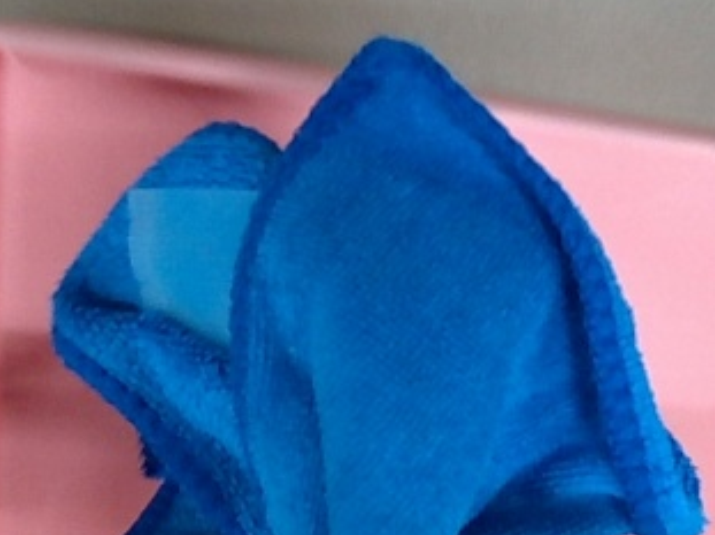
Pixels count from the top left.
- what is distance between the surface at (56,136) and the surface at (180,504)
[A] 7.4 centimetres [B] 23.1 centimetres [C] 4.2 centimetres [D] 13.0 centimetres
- D
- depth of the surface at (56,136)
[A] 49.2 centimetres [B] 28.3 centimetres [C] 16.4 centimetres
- B
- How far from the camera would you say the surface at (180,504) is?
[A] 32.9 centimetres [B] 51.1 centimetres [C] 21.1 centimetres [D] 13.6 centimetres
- C
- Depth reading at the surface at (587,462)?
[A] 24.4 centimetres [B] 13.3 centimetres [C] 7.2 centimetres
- B
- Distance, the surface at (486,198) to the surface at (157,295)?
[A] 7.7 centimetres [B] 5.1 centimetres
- A
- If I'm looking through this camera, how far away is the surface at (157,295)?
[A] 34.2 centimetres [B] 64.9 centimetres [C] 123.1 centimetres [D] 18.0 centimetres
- D
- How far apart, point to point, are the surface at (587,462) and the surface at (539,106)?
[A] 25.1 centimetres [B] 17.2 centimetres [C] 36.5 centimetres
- B
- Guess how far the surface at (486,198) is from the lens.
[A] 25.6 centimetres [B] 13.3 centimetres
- B
